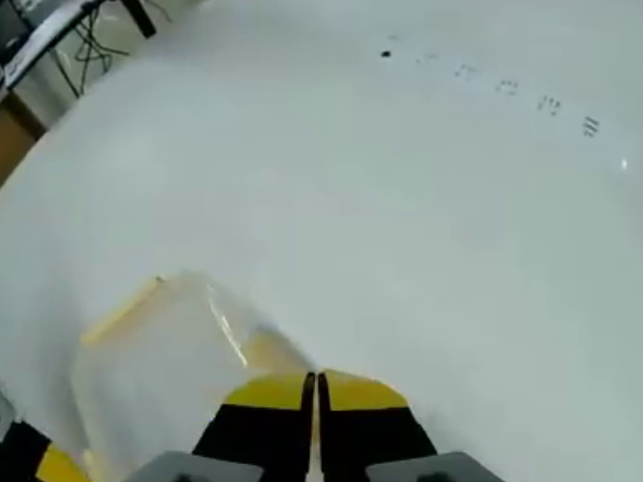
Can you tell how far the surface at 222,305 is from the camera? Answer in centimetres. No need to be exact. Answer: About 23 centimetres.
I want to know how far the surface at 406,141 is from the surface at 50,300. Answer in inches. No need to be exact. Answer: About 15 inches.
